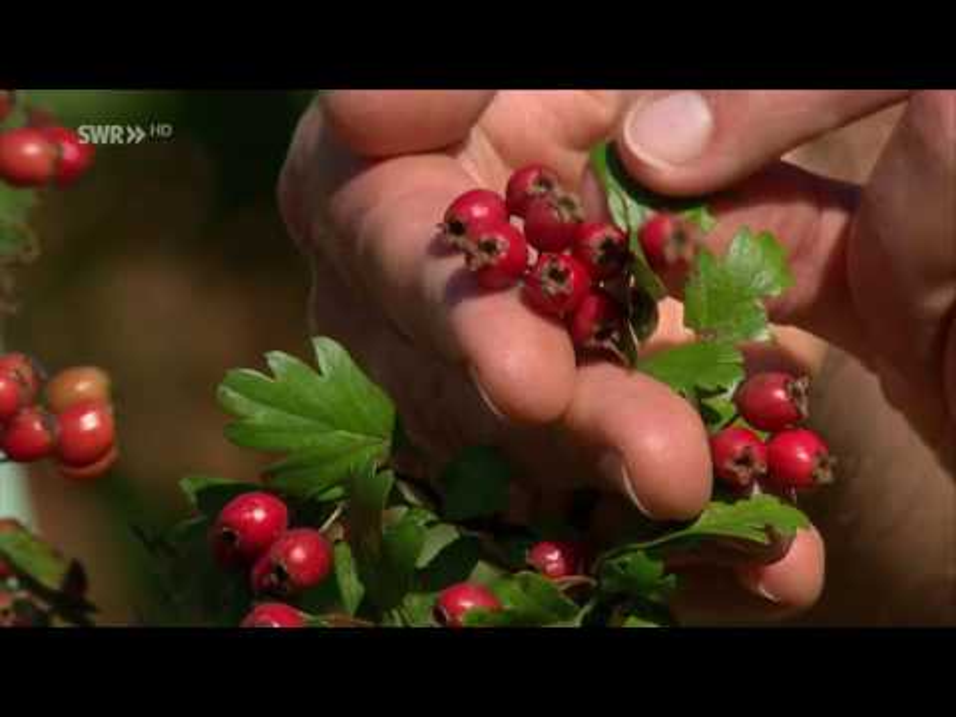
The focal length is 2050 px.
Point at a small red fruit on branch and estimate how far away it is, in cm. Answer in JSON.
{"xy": [293, 564], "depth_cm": 27.2}
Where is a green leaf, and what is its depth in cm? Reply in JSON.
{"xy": [731, 524], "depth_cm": 26.9}
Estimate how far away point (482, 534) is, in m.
0.281
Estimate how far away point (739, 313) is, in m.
0.285
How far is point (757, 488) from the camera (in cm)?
27.8
